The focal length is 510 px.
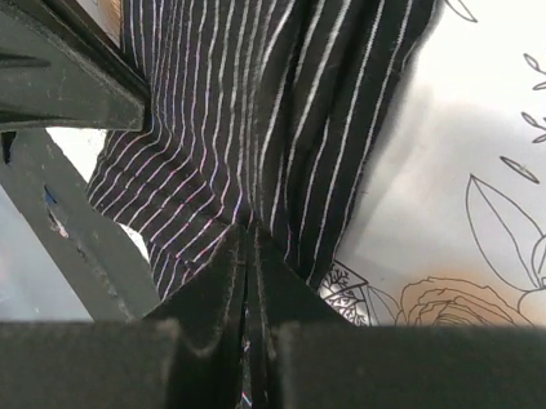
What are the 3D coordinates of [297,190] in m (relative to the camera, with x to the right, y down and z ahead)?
(0.006, -0.004, 0.130)

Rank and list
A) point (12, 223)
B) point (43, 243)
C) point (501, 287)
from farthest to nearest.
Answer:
point (12, 223), point (43, 243), point (501, 287)

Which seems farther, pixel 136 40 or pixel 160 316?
pixel 136 40

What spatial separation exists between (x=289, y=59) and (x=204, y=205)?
6.2 cm

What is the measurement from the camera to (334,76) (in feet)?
0.36

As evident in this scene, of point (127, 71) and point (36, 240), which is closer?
point (127, 71)

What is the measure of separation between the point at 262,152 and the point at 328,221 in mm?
24

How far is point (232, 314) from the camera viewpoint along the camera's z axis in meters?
0.09

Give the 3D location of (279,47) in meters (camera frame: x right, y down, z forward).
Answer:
(0.001, -0.035, 0.112)

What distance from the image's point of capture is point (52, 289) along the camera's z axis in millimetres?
383

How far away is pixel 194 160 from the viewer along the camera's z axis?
6.19 inches

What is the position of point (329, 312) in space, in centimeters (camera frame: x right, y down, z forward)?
(0.9, 1.8, 8.7)

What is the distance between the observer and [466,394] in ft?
0.11

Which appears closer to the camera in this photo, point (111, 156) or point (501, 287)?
point (501, 287)

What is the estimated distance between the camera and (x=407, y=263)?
0.409 ft

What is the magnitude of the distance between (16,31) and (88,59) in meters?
0.02

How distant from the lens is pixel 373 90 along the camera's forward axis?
0.349 feet

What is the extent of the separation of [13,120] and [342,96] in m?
0.10

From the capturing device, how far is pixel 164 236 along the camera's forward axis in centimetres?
17.2

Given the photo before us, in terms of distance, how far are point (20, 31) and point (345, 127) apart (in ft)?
0.31

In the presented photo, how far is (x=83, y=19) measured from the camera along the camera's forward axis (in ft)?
0.49

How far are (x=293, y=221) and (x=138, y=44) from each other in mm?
77

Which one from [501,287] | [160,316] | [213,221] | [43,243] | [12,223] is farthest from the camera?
[12,223]
